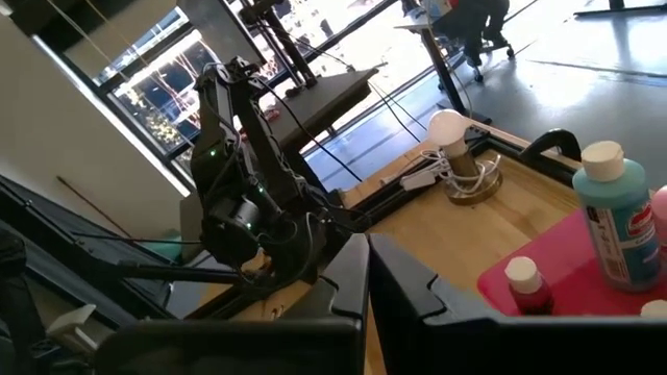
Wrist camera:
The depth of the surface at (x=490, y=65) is 10.1 feet.
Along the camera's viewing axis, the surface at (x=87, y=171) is 10.2 feet out.
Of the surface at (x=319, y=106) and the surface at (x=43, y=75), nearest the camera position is the surface at (x=319, y=106).
